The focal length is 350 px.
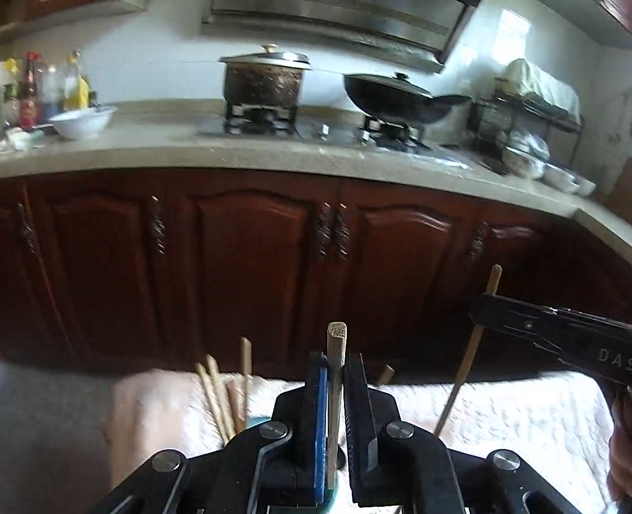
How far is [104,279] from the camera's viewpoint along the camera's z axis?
0.797 metres

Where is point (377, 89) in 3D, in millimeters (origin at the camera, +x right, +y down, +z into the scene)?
(160, -450, 839)

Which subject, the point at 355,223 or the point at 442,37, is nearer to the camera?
the point at 355,223

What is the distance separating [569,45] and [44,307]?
231.5 cm

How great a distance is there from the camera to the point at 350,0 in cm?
91.4

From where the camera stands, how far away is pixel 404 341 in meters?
1.076

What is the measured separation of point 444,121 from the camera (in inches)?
50.32

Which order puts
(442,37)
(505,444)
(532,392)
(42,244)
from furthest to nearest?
1. (442,37)
2. (42,244)
3. (532,392)
4. (505,444)

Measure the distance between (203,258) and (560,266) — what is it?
1.109 m

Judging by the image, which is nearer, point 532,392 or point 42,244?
point 532,392

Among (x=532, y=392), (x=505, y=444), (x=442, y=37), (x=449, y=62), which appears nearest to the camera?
(x=505, y=444)

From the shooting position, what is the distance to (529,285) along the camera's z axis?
103.7 cm

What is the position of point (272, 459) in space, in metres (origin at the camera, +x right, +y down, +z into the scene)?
(-0.011, 0.046, 0.070)

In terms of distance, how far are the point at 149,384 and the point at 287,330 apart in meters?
0.572

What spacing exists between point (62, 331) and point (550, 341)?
1.179m

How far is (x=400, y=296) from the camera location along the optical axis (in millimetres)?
973

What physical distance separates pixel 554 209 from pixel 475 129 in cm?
56.5

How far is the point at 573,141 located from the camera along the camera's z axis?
1.158 metres

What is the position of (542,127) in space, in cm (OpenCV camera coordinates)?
(102.9, -61.9, 125.8)

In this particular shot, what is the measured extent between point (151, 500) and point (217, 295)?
86.6 cm

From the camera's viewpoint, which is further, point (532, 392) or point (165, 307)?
point (165, 307)

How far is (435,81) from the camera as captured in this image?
3.856 feet

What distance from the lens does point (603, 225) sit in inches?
30.14
